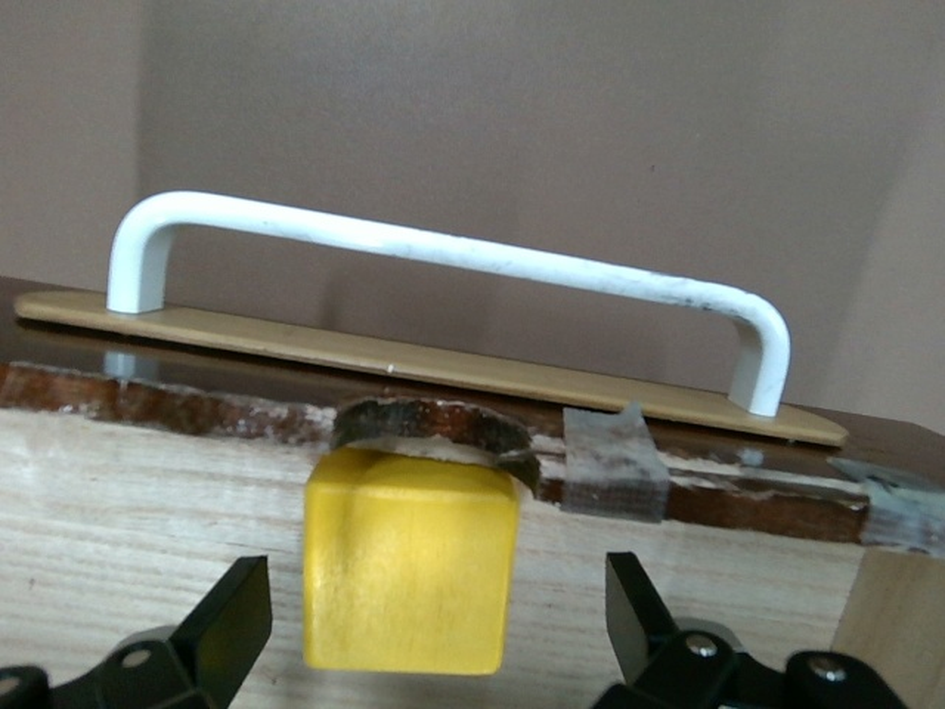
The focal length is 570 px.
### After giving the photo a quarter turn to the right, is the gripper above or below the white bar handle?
below

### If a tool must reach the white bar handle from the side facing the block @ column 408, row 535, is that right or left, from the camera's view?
right

